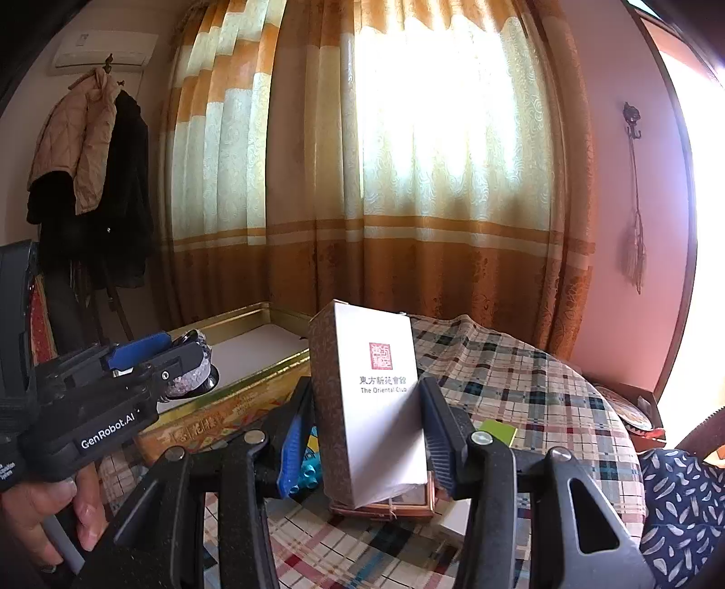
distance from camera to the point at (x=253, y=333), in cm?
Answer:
43.5 centimeters
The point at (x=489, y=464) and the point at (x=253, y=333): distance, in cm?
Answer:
43.2 centimeters
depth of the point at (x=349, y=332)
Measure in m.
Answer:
0.102 meters
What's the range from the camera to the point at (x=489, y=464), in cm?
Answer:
6.3 centimeters
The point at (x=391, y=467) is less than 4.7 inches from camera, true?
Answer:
yes
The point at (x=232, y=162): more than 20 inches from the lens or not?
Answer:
yes
